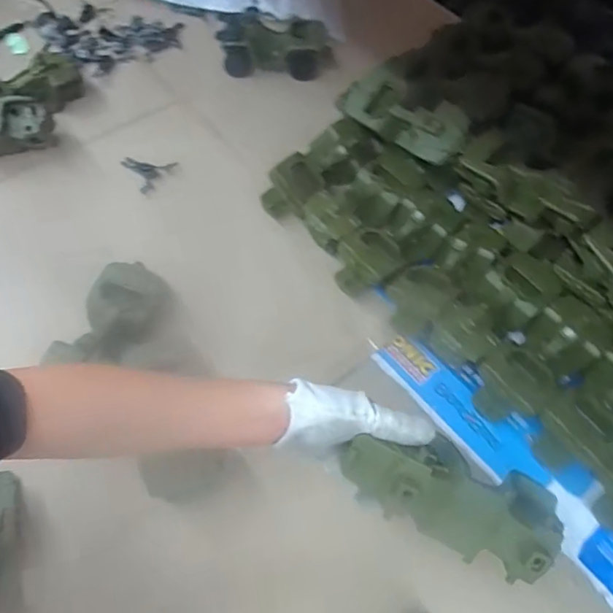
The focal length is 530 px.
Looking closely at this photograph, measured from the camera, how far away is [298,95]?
0.884 m

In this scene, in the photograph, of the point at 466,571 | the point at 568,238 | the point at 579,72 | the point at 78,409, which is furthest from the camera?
the point at 579,72

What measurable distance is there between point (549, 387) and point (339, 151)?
0.410 meters

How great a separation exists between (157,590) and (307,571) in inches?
6.11

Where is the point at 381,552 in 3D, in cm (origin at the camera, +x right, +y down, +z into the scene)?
(8.0, 26.3, 57.1)

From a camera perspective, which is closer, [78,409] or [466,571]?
[78,409]

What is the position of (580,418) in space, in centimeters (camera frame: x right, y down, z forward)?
(29.0, 11.9, 56.5)

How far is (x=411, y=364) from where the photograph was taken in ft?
2.189

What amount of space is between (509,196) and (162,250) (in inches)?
19.39

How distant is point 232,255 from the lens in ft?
2.538

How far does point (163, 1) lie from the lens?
3.307 feet

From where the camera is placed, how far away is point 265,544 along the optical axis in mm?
575

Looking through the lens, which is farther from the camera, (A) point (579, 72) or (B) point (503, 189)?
(A) point (579, 72)

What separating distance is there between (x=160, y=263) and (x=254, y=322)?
17.7 centimetres

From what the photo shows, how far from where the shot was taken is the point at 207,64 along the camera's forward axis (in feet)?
3.014

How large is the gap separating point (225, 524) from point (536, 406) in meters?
0.359

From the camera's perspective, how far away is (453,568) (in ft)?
1.828

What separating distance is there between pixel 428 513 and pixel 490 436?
22.5cm

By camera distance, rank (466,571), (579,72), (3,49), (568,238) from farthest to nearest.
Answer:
(3,49), (579,72), (568,238), (466,571)

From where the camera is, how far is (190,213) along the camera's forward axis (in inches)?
31.43

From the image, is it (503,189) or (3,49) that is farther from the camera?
(3,49)

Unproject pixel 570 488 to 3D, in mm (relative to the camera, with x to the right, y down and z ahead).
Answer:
(291, 201, 588)

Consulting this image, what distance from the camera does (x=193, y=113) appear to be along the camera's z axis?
88.3 centimetres
